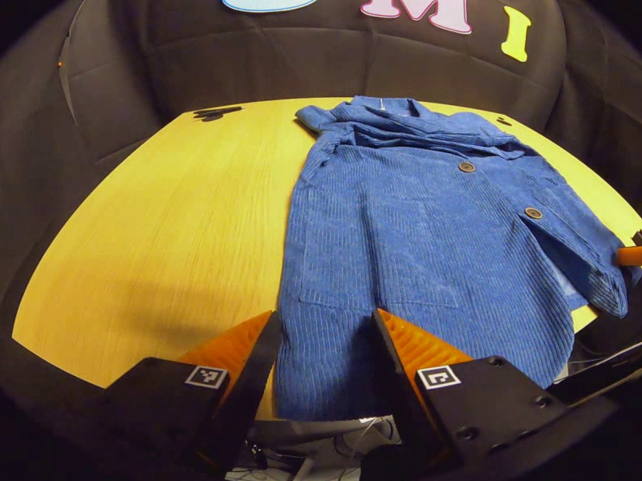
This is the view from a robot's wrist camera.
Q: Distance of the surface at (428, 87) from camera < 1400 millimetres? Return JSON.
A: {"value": true}
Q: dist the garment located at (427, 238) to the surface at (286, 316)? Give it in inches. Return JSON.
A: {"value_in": 5.5}
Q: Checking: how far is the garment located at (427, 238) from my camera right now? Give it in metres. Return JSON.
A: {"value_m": 0.214}
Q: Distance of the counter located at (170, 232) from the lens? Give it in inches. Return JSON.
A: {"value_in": 9.3}
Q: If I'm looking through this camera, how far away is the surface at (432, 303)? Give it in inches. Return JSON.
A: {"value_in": 6.6}
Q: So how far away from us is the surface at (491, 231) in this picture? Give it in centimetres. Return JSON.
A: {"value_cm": 21.6}
